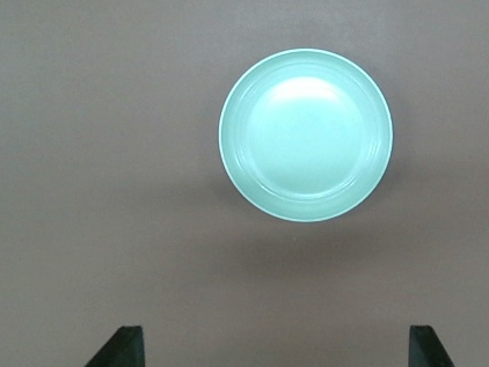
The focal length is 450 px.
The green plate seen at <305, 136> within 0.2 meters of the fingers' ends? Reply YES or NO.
NO
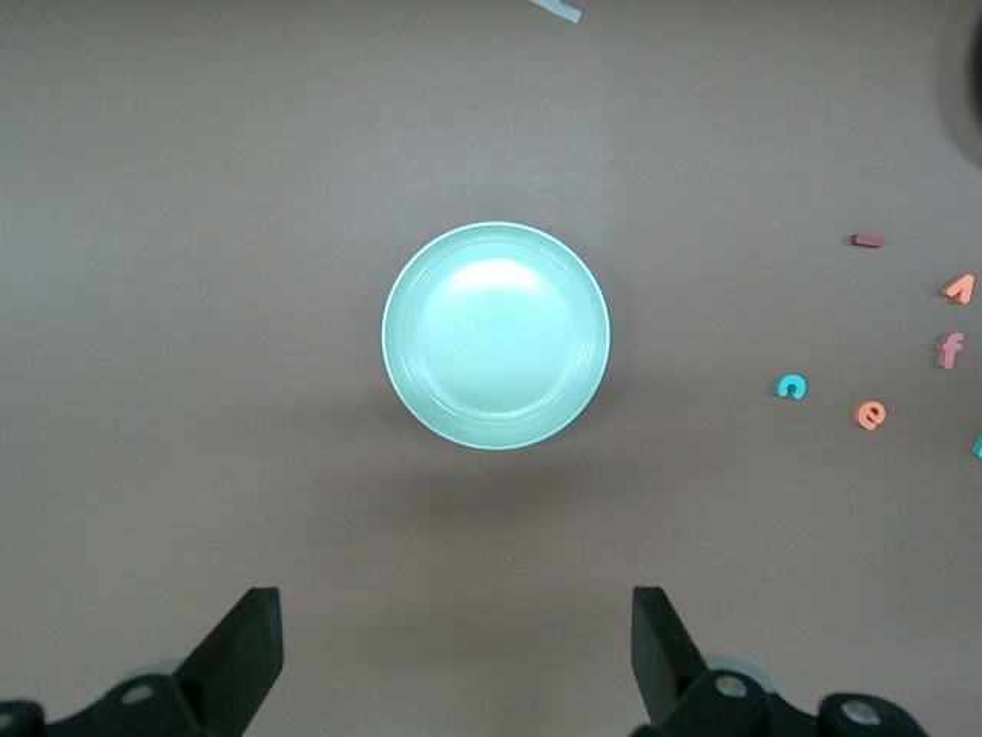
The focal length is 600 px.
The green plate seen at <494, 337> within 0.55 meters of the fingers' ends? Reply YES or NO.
YES
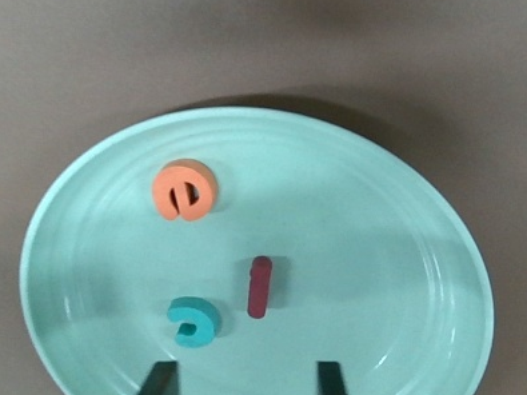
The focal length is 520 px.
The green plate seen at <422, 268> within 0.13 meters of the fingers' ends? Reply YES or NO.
YES
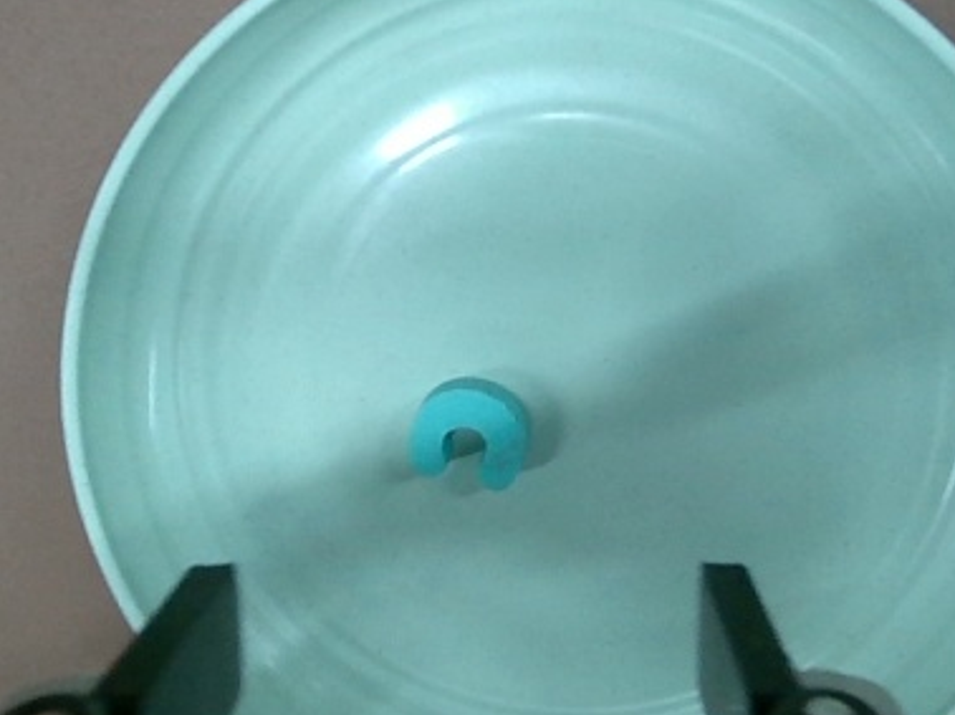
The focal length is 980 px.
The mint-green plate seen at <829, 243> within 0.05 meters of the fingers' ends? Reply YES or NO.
NO
